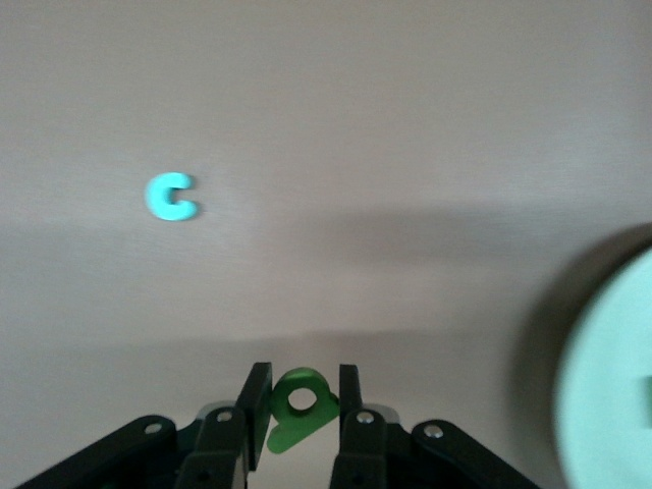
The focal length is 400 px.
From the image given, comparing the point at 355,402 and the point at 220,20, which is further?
the point at 220,20

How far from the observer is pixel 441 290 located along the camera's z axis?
218mm

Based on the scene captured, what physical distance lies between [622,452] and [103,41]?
358 millimetres

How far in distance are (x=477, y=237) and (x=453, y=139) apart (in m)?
0.055

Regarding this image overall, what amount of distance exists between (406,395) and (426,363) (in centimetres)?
2.1

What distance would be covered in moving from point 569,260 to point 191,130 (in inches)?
8.61

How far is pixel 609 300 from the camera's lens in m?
0.199

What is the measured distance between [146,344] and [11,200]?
0.342 feet

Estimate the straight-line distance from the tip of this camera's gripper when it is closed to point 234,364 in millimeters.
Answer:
67

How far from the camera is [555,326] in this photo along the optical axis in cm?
22.1

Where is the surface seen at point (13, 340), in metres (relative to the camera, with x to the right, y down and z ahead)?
(-0.171, 0.050, 0.212)

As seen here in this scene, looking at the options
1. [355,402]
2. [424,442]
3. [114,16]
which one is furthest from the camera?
[114,16]

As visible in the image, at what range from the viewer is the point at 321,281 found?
0.706 feet

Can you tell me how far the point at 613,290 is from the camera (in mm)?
197

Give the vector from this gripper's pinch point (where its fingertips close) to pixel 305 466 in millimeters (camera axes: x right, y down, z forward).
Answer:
(-3, 60, 57)

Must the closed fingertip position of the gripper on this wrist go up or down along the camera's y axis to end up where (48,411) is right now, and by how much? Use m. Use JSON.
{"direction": "down", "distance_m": 0.027}

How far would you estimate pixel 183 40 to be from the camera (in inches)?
8.08

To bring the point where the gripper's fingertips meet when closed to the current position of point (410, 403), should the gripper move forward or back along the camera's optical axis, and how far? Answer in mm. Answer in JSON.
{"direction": "forward", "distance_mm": 57}

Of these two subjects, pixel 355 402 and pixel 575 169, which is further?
pixel 575 169

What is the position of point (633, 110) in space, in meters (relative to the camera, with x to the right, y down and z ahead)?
(0.167, -0.076, 0.215)

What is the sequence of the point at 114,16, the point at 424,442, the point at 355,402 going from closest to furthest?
the point at 424,442
the point at 355,402
the point at 114,16

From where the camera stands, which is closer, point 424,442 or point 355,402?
point 424,442

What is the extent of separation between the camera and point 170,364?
215mm

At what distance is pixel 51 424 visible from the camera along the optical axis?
21.5 centimetres

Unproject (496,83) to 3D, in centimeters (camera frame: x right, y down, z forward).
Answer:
(9.0, -9.0, 21.2)

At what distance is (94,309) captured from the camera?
21.2 centimetres

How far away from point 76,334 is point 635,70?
336 mm
